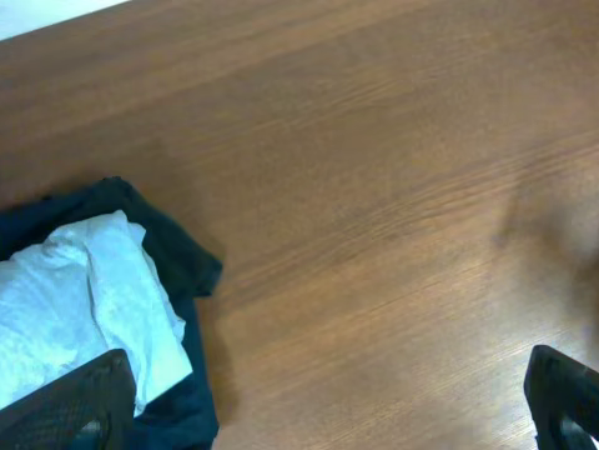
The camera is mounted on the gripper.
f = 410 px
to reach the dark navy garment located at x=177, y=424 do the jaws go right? Nope.
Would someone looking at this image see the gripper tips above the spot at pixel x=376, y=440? Yep.
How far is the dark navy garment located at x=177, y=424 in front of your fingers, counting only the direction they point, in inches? The dark navy garment located at x=177, y=424 is 7.0 in ahead.
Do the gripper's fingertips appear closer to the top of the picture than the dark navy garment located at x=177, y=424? Yep.
